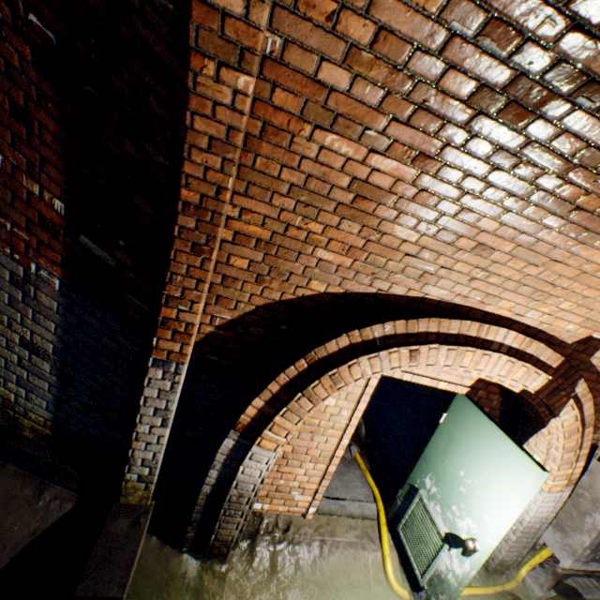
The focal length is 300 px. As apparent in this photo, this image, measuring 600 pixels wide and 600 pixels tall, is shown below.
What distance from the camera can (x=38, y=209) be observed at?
200cm

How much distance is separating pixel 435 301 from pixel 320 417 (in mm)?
1682

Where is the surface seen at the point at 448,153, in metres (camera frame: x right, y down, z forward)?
(0.75, -0.75, 1.52)

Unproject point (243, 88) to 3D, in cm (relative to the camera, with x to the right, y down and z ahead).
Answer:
(-25, -92, 130)

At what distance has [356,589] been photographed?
325 centimetres

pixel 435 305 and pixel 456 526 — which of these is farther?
pixel 456 526

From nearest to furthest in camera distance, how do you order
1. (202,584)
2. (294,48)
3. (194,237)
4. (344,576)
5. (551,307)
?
1. (294,48)
2. (194,237)
3. (551,307)
4. (202,584)
5. (344,576)

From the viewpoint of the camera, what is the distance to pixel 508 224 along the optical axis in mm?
1885

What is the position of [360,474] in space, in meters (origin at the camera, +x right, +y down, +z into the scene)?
(0.93, 2.68, 4.59)

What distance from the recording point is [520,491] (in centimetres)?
251

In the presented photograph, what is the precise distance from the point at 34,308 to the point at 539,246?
362cm

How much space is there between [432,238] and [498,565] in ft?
14.4

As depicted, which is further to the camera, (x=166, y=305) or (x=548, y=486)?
(x=548, y=486)

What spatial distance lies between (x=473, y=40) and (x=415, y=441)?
14.6 feet

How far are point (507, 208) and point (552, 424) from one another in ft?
8.81

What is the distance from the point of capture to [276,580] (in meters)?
3.05

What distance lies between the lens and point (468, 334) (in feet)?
8.34

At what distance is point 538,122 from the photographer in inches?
51.6

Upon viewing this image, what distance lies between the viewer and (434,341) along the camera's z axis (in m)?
2.50

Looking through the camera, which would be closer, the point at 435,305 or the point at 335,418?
the point at 435,305

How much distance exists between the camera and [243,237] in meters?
2.08

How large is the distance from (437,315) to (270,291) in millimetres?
1394

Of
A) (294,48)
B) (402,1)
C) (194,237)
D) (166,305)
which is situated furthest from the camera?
(166,305)
